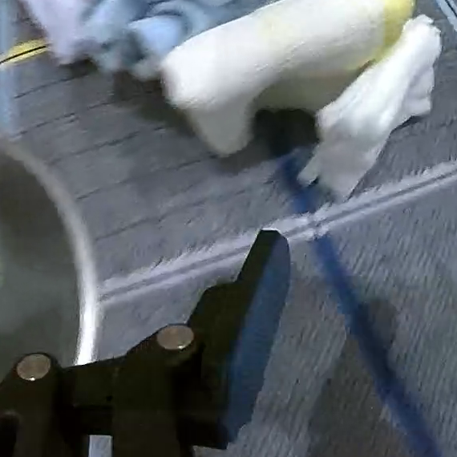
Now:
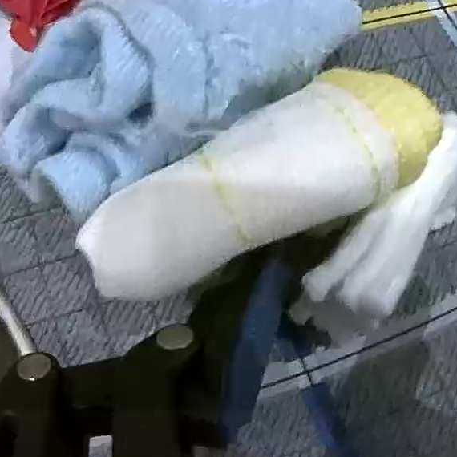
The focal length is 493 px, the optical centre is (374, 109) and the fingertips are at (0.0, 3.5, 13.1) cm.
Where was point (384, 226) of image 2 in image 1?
[377, 74]
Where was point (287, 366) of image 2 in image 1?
[296, 220]
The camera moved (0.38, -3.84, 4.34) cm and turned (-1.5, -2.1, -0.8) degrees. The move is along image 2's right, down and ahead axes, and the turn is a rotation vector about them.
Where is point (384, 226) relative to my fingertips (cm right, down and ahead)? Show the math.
Match in image 1: (377, 74)
Lens distortion: small
Corrected for the turn = (377, 74) rotated by (1.5, 2.1, 0.8) degrees = (396, 61)
Disparity in y = 61 - 226 = -165 px
Pixels from centre = 61 - 109 = -48 px
Depth = (focal length * move down - pixels from centre * move ahead) / disparity = (493 * (-3.84) - (-48) * 4.34) / (-165) = (-1893.12 - (-208.32)) / (-165) = -1684.8 / (-165) = 10.2 cm
Right of the camera = (x - centre x) * depth / focal length = (384 - 374) * 10.2 / 493 = 0.2 cm
Down from the camera = (y - centre y) * depth / focal length = (226 - 109) * 10.2 / 493 = 2.4 cm
From the fingertips = (right, down, depth) - fingertips = (0.2, 2.4, 10.2) - (0.0, 3.5, 13.1) = (0.2, -1.1, -2.9) cm
Is that point where the fingertips would close? maybe
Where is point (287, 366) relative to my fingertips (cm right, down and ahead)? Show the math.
Match in image 1: (296, 220)
Lens distortion: too large to triangulate
Depth by eye ~ 12.3 cm
Right of the camera ~ -2.4 cm
Down from the camera ~ 7.2 cm
From the fingertips = (right, down, depth) - fingertips = (-2.4, 7.2, 12.3) - (0.0, 3.5, 13.1) = (-2.4, 3.7, -0.8) cm
Is that point where the fingertips would close? no
